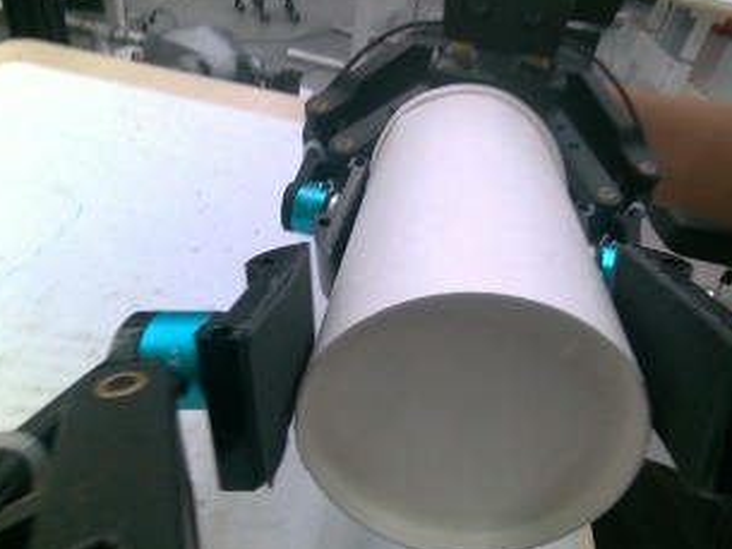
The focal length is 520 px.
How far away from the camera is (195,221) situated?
35.8cm

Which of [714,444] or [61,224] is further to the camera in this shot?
[61,224]

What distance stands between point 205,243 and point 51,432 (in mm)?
279

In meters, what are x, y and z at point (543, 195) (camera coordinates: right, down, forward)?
(0.035, -0.016, 0.101)

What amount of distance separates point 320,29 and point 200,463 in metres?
3.33

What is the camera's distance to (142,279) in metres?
0.31

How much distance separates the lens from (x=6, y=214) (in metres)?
0.34

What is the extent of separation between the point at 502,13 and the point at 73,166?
1.106 feet

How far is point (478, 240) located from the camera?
0.269ft

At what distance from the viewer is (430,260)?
0.08 meters

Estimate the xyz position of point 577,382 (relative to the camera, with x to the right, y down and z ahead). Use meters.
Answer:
(0.032, 0.016, 0.076)

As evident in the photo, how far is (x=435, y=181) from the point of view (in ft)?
0.34

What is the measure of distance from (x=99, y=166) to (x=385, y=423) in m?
0.38

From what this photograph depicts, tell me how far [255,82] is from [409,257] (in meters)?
2.02

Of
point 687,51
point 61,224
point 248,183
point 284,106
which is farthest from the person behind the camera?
point 687,51

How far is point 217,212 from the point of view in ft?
1.21

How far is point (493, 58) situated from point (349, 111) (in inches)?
2.16

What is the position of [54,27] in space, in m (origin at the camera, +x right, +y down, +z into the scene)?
(-0.683, -0.545, 1.211)

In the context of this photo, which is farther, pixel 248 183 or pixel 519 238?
pixel 248 183

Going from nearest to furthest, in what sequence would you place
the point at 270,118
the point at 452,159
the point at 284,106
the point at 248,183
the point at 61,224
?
the point at 452,159
the point at 61,224
the point at 248,183
the point at 270,118
the point at 284,106

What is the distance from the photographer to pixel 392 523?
9.0 cm

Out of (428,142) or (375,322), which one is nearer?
(375,322)

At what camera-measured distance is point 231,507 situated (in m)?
0.21
